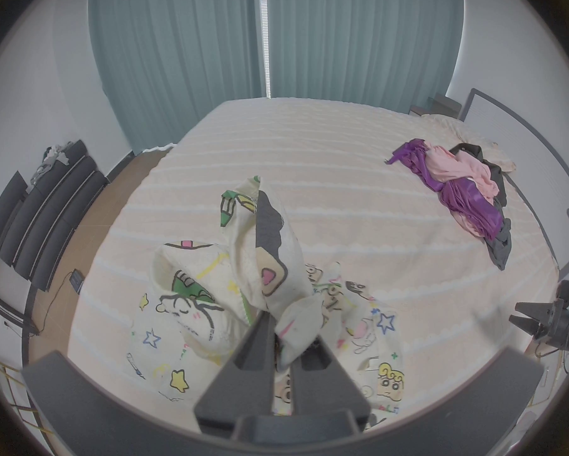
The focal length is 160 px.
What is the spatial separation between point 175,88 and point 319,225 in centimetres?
174.4

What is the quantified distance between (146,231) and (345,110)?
0.998 m

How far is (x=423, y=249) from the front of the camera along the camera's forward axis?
0.245 meters

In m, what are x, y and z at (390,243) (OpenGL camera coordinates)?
(0.185, -0.029, -0.255)

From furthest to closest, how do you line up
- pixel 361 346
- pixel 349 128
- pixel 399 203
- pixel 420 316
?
pixel 349 128 > pixel 399 203 > pixel 420 316 > pixel 361 346

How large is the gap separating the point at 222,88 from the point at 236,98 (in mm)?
156

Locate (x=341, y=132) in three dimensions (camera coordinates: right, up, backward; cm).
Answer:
(21.1, 34.8, -52.6)

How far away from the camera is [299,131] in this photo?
0.515m

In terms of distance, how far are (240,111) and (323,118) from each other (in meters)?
0.416

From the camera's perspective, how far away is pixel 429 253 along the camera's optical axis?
0.240 meters

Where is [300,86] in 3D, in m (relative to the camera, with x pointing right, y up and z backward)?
(0.139, 1.160, -1.065)

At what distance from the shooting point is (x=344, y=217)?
289mm

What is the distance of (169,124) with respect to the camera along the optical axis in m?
1.262

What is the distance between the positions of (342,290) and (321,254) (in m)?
0.081

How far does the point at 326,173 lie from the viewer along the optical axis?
14.51 inches

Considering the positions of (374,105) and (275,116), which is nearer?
(275,116)

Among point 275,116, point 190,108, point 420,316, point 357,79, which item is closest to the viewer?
point 420,316

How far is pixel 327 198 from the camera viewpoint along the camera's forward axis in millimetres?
317

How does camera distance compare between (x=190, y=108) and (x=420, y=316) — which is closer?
(x=420, y=316)

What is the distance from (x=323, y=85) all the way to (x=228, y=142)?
119.1 centimetres

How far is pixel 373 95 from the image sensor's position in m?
1.102

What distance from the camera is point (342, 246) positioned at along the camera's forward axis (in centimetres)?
25.4

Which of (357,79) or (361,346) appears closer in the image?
(361,346)
